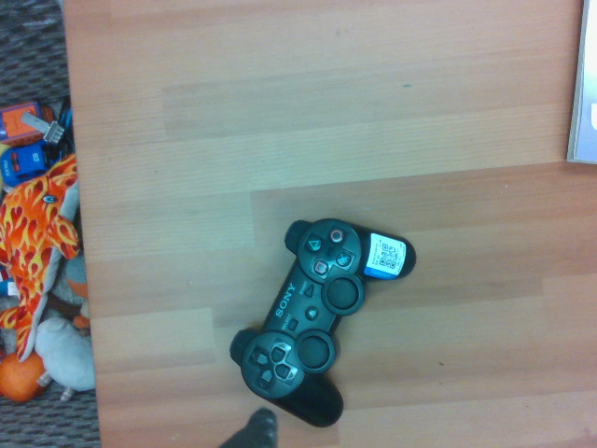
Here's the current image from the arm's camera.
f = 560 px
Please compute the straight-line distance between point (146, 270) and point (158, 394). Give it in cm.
9.6
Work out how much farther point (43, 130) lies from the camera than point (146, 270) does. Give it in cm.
45.7
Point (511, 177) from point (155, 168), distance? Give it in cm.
27.6
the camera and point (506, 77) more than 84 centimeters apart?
No
